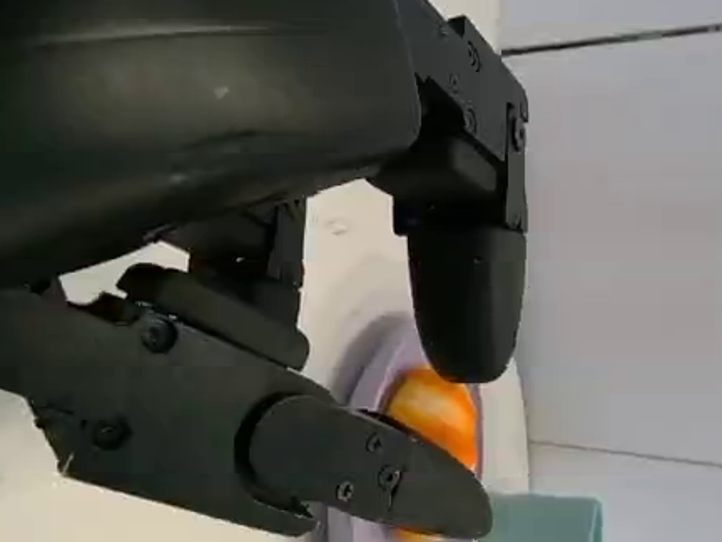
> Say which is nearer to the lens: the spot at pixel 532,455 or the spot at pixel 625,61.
The spot at pixel 625,61 is in front.
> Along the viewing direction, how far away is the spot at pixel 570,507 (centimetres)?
The camera is 53.2 centimeters from the spot at pixel 570,507.
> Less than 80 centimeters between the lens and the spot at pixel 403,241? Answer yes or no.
yes
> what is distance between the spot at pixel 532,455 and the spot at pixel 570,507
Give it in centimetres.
Roughly 17.4 centimeters.
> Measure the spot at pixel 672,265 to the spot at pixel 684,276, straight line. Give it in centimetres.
Around 1.5 centimeters, point to point.
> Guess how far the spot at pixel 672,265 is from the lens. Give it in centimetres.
Approximately 57.3 centimeters.
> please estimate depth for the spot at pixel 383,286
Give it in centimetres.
About 40.2 centimeters.
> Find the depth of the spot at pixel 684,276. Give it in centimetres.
I'd say 57.0 centimeters.
